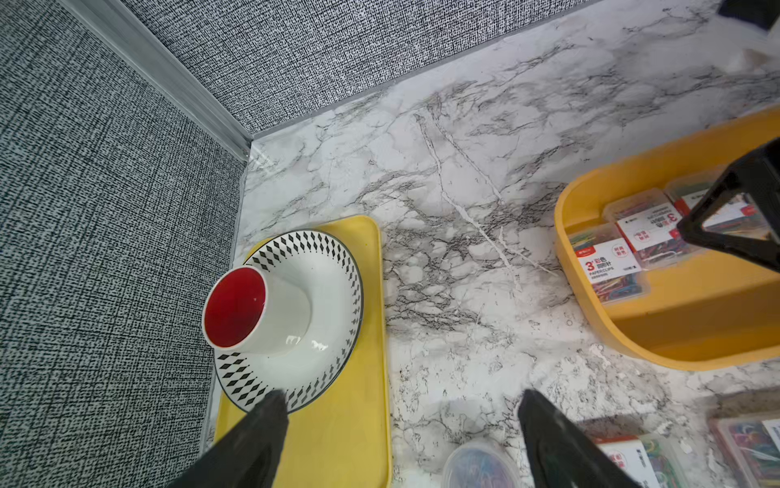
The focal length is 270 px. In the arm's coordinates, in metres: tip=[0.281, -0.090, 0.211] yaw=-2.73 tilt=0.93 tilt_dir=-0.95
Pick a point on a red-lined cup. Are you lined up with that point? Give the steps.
Red-lined cup: at (239, 297)
Where the gripper would land if lowered vertically: (452, 390)
Gap right in the picture ≈ -0.227 m
Gap up in the picture ≈ 0.089 m
Picture right, in the arm's axes = (cos(yaw), sin(yaw)) = (cos(-2.73), sin(-2.73)) = (-0.916, -0.400)
Picture up, in the arm's axes = (-sin(yaw), cos(yaw)) = (0.400, -0.916)
Move = gap right · picture right + gap up · picture up = -0.227 · (-0.916, -0.400) + 0.089 · (0.400, -0.916) = (0.244, 0.009) m
Goal = tip + move = (0.281, -0.090) + (0.244, 0.009) = (0.525, -0.081) m
Distance to move = √(0.244² + 0.009²) = 0.244 m
Lined up (within 0.02 m)? 0.244 ≥ 0.02, so no
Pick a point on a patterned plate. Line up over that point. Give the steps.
Patterned plate: at (307, 256)
Where the gripper would land if lowered vertically: (452, 390)
Gap right in the picture ≈ -0.176 m
Gap up in the picture ≈ 0.148 m
Picture right, in the arm's axes = (cos(yaw), sin(yaw)) = (cos(-2.73), sin(-2.73)) = (-0.916, -0.400)
Picture up, in the arm's axes = (-sin(yaw), cos(yaw)) = (0.400, -0.916)
Move = gap right · picture right + gap up · picture up = -0.176 · (-0.916, -0.400) + 0.148 · (0.400, -0.916) = (0.220, -0.065) m
Goal = tip + move = (0.281, -0.090) + (0.220, -0.065) = (0.501, -0.155) m
Distance to move = √(0.220² + (-0.065)²) = 0.229 m
Lined up already (within 0.02 m)? 0.229 ≥ 0.02, so no
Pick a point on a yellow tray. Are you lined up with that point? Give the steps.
Yellow tray: at (337, 441)
Where the gripper would land if lowered vertically: (452, 390)
Gap right in the picture ≈ -0.122 m
Gap up in the picture ≈ -0.045 m
Picture right, in the arm's axes = (cos(yaw), sin(yaw)) = (cos(-2.73), sin(-2.73)) = (-0.916, -0.400)
Picture up, in the arm's axes = (-sin(yaw), cos(yaw)) = (0.400, -0.916)
Move = gap right · picture right + gap up · picture up = -0.122 · (-0.916, -0.400) + (-0.045) · (0.400, -0.916) = (0.094, 0.090) m
Goal = tip + move = (0.281, -0.090) + (0.094, 0.090) = (0.375, 0.000) m
Distance to move = √(0.094² + 0.090²) = 0.130 m
Lined up (within 0.02 m)? 0.130 ≥ 0.02, so no
